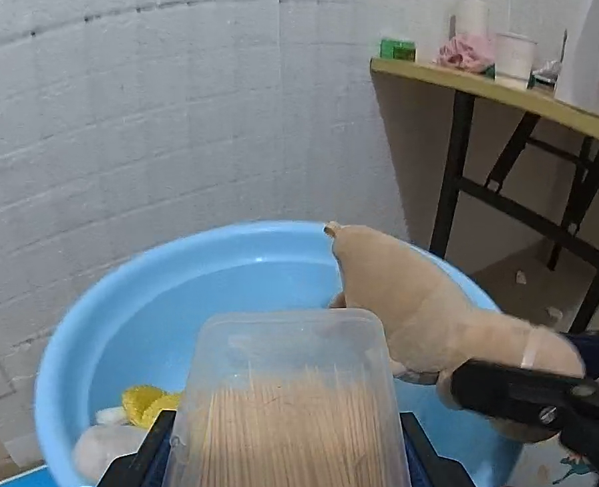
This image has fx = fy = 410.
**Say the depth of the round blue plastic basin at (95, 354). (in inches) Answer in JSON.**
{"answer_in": 8}

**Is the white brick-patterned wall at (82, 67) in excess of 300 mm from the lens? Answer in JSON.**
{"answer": true}

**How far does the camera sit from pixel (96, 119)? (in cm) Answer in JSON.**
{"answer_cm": 52}

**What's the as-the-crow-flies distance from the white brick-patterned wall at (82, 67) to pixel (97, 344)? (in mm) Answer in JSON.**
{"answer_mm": 437}

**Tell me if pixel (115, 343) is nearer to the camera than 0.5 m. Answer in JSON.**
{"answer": true}

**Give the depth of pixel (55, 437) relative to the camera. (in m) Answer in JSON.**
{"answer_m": 0.13}

